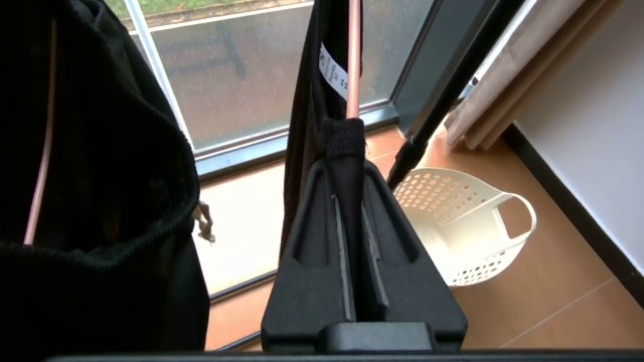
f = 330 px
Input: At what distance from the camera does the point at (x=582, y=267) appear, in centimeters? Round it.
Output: 127 cm.
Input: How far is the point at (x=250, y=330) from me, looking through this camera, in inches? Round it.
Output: 40 in.
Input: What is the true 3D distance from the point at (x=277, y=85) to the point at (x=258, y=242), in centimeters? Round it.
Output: 55 cm.
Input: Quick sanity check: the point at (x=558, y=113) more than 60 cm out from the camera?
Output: Yes.
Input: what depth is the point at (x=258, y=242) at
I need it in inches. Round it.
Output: 46 in.
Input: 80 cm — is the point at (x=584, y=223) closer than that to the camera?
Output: No.
